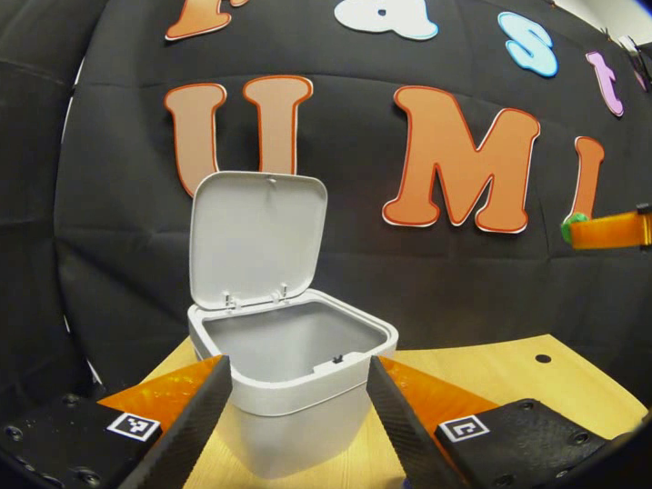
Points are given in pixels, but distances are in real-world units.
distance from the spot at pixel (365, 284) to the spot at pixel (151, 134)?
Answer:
About 0.623 meters
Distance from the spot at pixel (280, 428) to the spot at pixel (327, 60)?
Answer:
About 0.690 meters
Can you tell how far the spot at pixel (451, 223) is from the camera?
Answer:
About 0.588 meters
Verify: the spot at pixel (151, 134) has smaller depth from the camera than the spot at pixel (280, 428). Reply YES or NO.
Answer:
NO
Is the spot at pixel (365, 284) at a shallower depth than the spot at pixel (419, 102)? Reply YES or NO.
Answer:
NO
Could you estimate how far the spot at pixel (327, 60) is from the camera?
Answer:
About 0.487 meters
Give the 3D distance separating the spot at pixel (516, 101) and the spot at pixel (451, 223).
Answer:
About 0.382 meters
